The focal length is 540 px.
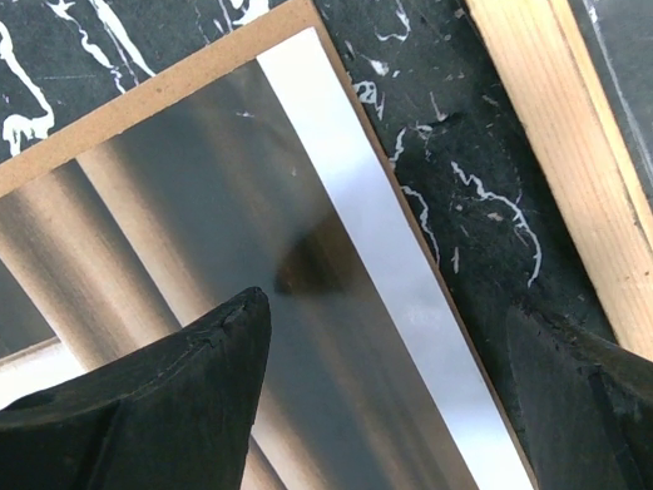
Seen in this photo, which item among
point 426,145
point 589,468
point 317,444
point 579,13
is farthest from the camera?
point 317,444

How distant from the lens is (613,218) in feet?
0.364

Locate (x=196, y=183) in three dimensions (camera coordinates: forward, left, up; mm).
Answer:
(155, 35, 17)

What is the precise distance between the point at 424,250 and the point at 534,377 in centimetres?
4.3

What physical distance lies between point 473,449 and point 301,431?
5.5 centimetres

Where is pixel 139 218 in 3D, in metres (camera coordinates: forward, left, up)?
(0.165, 0.054, 0.008)

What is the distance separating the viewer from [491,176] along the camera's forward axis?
0.444 ft

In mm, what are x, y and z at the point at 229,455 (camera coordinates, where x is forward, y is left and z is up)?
(119, 20, -45)

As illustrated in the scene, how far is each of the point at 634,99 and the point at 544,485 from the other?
0.090 metres

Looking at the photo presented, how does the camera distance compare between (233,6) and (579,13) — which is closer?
(579,13)

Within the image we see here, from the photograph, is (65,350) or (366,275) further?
(65,350)

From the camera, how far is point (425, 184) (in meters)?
0.142

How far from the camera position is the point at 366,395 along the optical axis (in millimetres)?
165

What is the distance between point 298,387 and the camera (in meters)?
0.171

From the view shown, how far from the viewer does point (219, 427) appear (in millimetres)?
112

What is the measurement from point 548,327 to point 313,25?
89 millimetres

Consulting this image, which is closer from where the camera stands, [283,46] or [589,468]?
[589,468]

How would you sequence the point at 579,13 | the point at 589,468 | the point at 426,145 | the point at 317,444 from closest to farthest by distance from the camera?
the point at 589,468 → the point at 579,13 → the point at 426,145 → the point at 317,444

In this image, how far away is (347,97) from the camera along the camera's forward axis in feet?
0.433

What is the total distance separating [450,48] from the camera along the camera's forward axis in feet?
0.419

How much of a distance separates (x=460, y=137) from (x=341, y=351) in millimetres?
71

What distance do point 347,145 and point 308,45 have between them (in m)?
0.026

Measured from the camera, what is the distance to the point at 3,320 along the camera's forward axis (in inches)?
7.61
